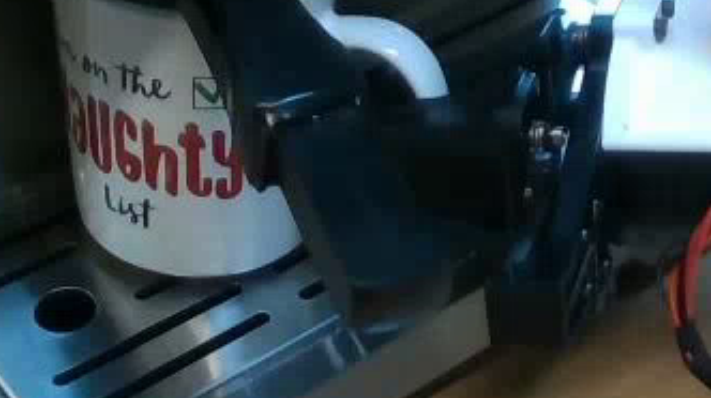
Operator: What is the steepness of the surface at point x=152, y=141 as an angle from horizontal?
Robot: 88°
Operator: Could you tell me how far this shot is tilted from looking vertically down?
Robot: 47°
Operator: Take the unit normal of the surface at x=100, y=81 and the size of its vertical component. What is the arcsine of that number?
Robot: 6°
